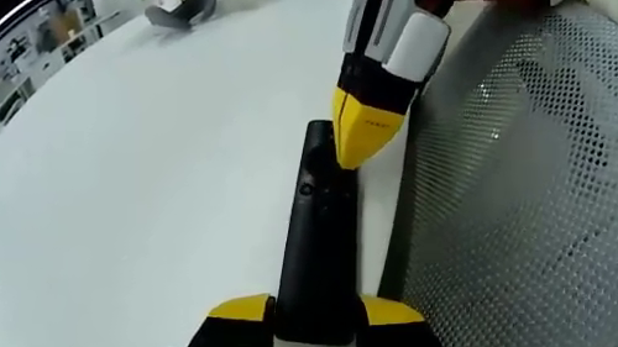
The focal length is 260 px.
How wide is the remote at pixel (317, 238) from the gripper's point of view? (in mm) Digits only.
39
